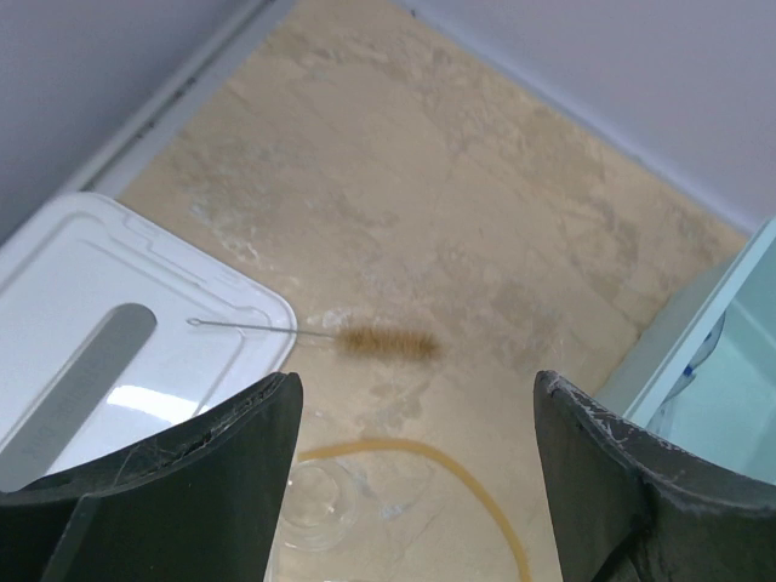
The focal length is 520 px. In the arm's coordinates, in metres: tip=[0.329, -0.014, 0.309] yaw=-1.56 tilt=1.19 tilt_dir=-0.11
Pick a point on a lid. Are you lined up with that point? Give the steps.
Lid: at (69, 364)
Going straight down, the gripper lands at: (325, 445)
Offset right in the image: about -0.185 m
Offset up in the image: about 0.052 m
Image right, in the arm's axes = (cos(yaw), sin(yaw)) = (cos(-1.56), sin(-1.56)) = (0.011, -1.000)
Image up, in the arm's axes = (-sin(yaw), cos(yaw)) = (1.000, 0.011)
Move = offset right * image right + offset up * image up = -0.185 * (0.011, -1.000) + 0.052 * (1.000, 0.011) = (0.050, 0.186) m
Goal = tip + move = (0.329, -0.014) + (0.050, 0.186) = (0.379, 0.172) m
Length of the move = sqrt(0.050^2 + 0.186^2) = 0.193 m
Lined up (within 0.02 m)? 0.193 >= 0.02, so no
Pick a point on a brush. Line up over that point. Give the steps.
Brush: at (361, 340)
Going straight down, the gripper lands at: (325, 445)
Offset right in the image: about 0.025 m
Offset up in the image: about 0.089 m
Image right, in the arm's axes = (cos(yaw), sin(yaw)) = (cos(-1.56), sin(-1.56)) = (0.011, -1.000)
Image up, in the arm's axes = (-sin(yaw), cos(yaw)) = (1.000, 0.011)
Move = offset right * image right + offset up * image up = 0.025 * (0.011, -1.000) + 0.089 * (1.000, 0.011) = (0.089, -0.024) m
Goal = tip + move = (0.329, -0.014) + (0.089, -0.024) = (0.418, -0.038) m
Length of the move = sqrt(0.089^2 + (-0.024)^2) = 0.092 m
Lined up to begin with (within 0.02 m)? 0.092 >= 0.02, so no
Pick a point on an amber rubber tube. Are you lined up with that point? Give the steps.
Amber rubber tube: at (404, 445)
Going straight down, the gripper lands at: (325, 445)
Offset right in the image: about 0.065 m
Offset up in the image: about 0.001 m
Image right, in the arm's axes = (cos(yaw), sin(yaw)) = (cos(-1.56), sin(-1.56)) = (0.011, -1.000)
Image up, in the arm's axes = (-sin(yaw), cos(yaw)) = (1.000, 0.011)
Move = offset right * image right + offset up * image up = 0.065 * (0.011, -1.000) + 0.001 * (1.000, 0.011) = (0.002, -0.065) m
Goal = tip + move = (0.329, -0.014) + (0.002, -0.065) = (0.331, -0.079) m
Length of the move = sqrt(0.002^2 + (-0.065)^2) = 0.065 m
Lined up (within 0.02 m)? 0.065 >= 0.02, so no
